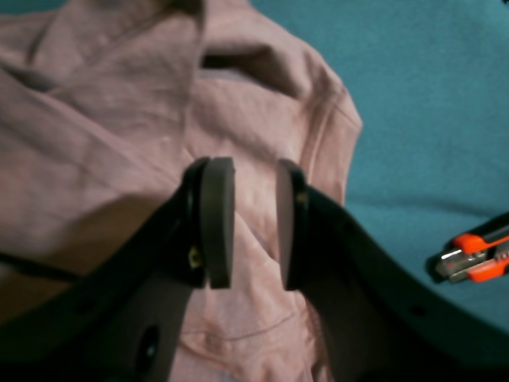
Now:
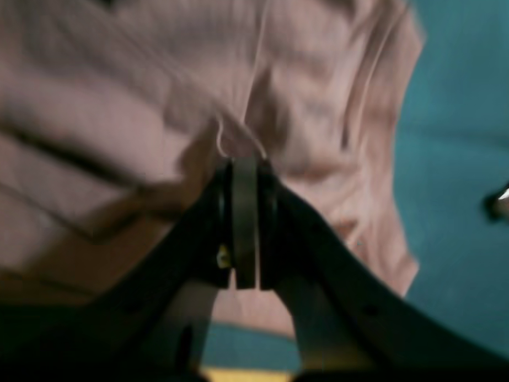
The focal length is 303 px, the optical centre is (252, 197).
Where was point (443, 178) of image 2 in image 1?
[389, 243]
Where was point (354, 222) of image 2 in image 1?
hidden
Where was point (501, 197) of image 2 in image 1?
[442, 258]
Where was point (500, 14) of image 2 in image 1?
[429, 94]
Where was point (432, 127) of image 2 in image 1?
[374, 196]
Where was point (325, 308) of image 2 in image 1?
on the gripper
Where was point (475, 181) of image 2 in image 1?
[419, 244]
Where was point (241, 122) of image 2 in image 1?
hidden
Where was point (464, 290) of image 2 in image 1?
hidden
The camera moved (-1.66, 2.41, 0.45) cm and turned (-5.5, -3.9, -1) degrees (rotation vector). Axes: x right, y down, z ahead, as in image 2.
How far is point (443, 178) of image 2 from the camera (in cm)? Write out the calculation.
In image 1: (389, 243)
Lens distortion: small
Without the rotation = (389, 243) rotated by (5.5, 3.9, 1) degrees = (412, 217)
Shift in y = 217 - 178 = 39 px
Pixels from centre = 217 - 197 = 20 px
Depth = (focal length * move down - pixels from centre * move ahead) / shift = (303 * 2.41 - 20 * 0.45) / 39 = (730.23 - 9) / 39 = 721.23 / 39 = 18.5 cm
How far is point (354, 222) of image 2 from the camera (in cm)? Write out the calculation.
In image 1: hidden, so can't triangulate
Depth ≈ 16.4 cm
